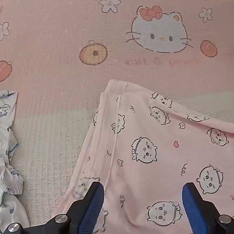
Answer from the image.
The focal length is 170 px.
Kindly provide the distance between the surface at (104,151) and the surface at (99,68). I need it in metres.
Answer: Approximately 0.219 m.
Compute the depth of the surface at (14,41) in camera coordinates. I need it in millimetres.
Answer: About 370 mm.
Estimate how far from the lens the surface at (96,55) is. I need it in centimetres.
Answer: 39.4 cm.
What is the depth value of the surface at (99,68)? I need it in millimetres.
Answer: Somewhere near 385 mm.
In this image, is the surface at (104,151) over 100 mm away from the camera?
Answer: Yes
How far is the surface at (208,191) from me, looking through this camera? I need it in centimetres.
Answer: 18.7 cm from the camera.
